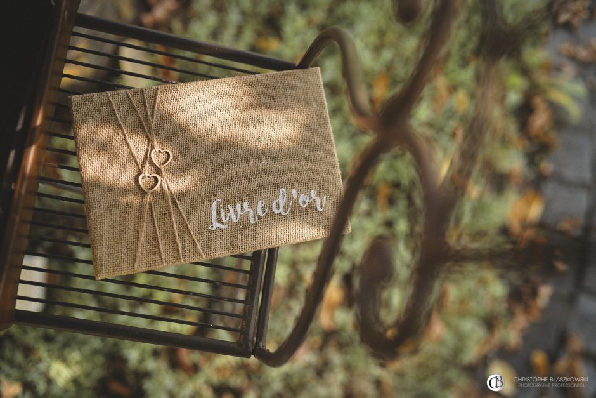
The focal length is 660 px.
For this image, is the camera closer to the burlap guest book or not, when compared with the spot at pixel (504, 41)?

no

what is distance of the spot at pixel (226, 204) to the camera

0.602 meters

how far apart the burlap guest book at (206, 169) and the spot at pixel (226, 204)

0.037 meters

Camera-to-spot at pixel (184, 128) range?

0.599 meters

